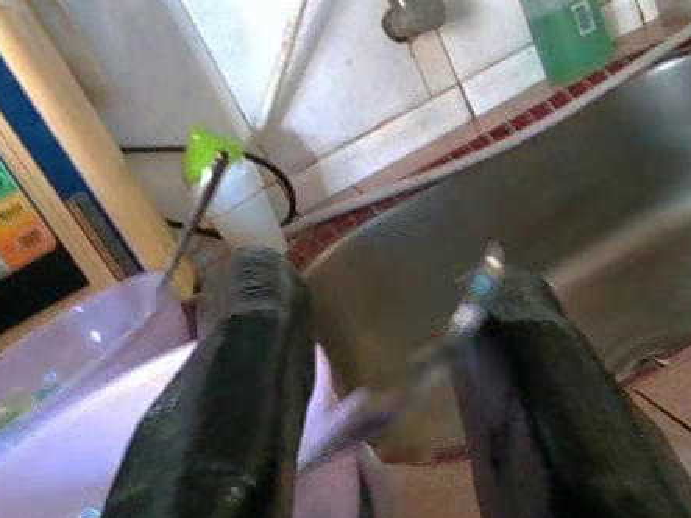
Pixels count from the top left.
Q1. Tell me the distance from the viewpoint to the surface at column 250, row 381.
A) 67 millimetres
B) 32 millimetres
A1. A) 67 millimetres

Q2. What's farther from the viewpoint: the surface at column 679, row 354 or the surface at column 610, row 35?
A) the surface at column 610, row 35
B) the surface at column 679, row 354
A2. A) the surface at column 610, row 35

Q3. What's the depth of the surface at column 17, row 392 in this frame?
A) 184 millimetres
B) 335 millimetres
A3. B) 335 millimetres

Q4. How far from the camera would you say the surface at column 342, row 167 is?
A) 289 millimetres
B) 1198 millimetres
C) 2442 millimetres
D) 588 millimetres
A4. D) 588 millimetres

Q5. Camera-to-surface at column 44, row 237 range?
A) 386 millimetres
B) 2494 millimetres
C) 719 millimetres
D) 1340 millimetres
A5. A) 386 millimetres

